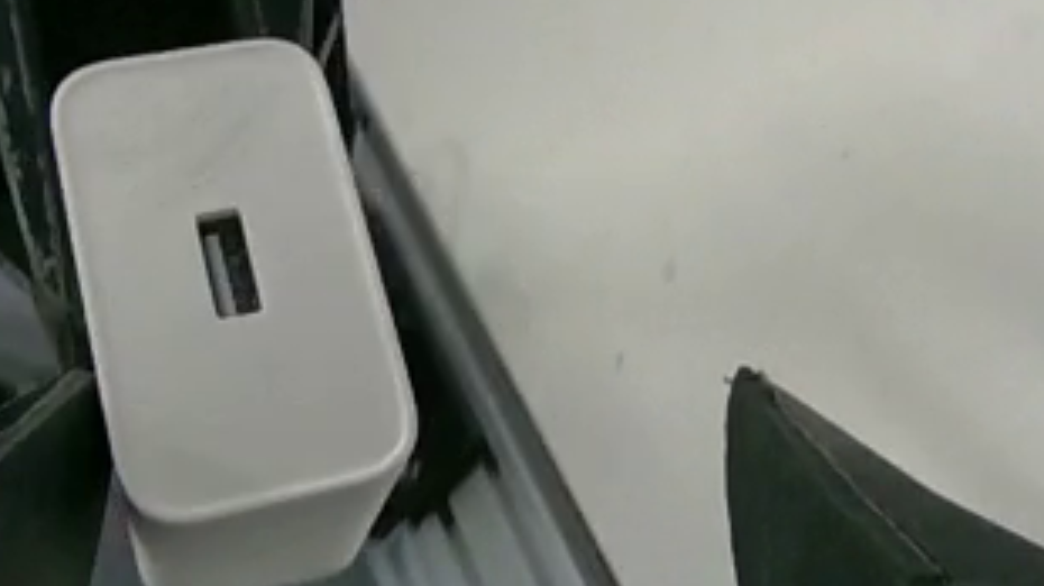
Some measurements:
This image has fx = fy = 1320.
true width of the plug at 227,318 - 1.2 in.
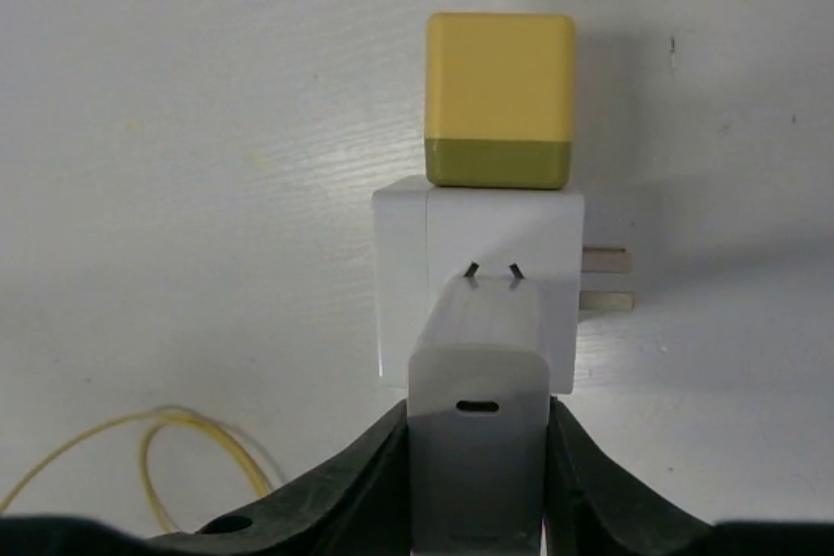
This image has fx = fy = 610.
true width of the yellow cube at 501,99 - 1.5 in.
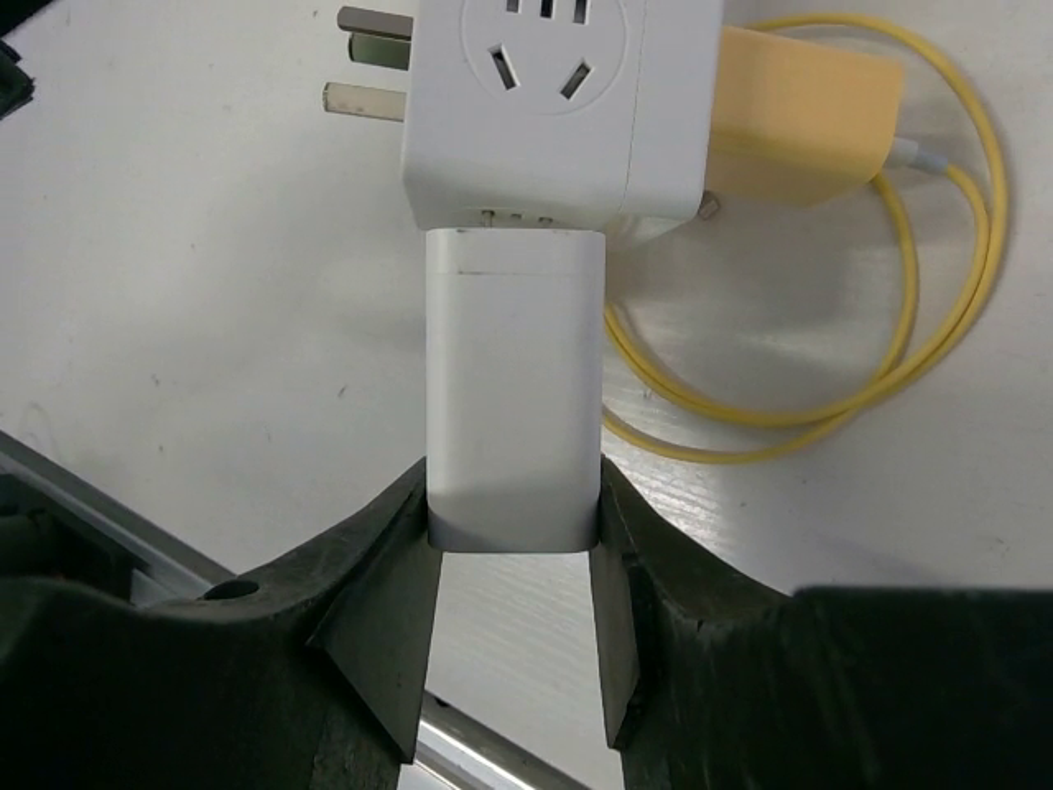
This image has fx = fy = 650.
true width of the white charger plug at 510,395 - 1.2 in.
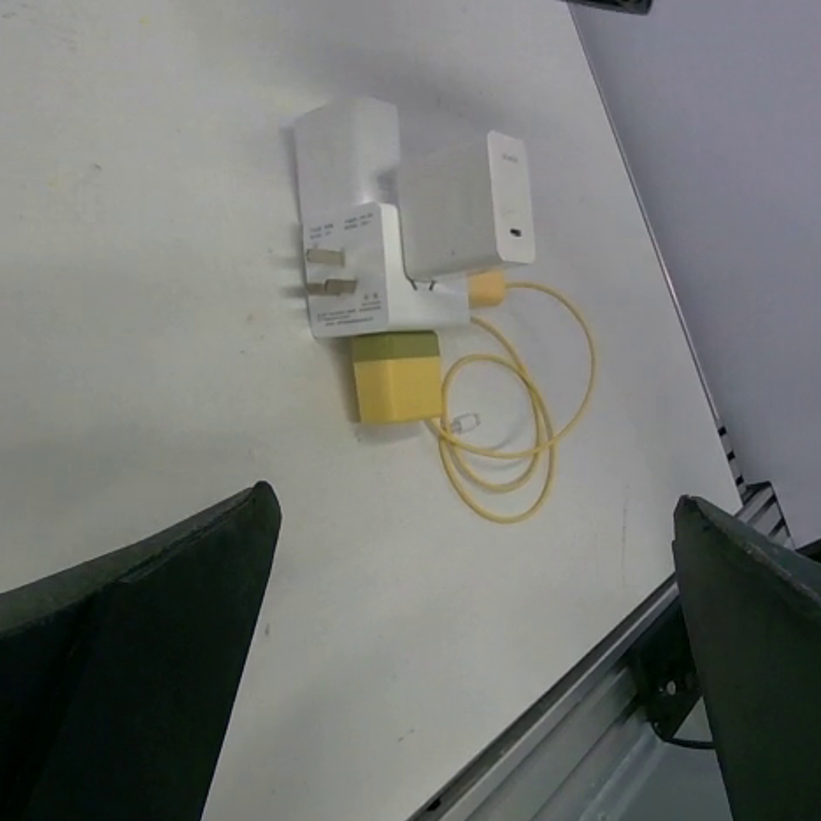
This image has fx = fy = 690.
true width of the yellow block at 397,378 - 1.7 in.
